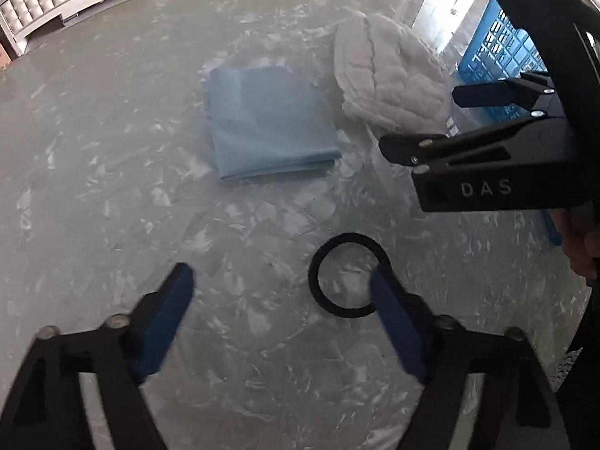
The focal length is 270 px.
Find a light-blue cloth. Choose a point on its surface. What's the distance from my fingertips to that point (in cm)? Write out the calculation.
Where the fingertips would meet: at (278, 263), depth: about 13.1 cm
Light-blue cloth: at (271, 121), depth: about 16.3 cm
Ahead = object depth - fingertip depth = 16.3 - 13.1 = 3.2 cm
Right of the fingertips: about -0.4 cm
Down from the fingertips: about -7.8 cm
Total distance = sqrt(ahead^2 + right^2 + down^2) = sqrt(3.2^2 + (-0.4)^2 + (-7.8)^2) = 8.4 cm
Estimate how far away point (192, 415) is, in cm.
10.2
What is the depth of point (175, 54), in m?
0.192
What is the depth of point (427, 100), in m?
0.170
